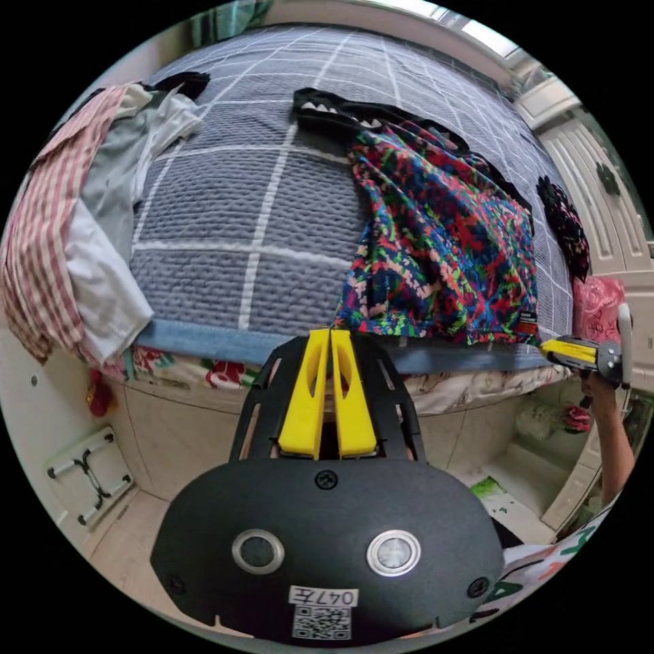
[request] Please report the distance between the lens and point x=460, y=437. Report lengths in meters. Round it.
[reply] Roughly 0.85 m.
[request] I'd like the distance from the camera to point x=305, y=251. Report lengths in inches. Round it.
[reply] Roughly 7 in.
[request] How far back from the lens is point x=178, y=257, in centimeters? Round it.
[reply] Roughly 16 cm.
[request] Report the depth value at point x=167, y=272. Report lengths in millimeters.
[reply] Roughly 157 mm.
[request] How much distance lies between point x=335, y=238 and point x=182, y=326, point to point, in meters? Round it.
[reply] Roughly 0.19 m.
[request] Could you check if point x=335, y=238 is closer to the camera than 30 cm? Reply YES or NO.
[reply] YES.
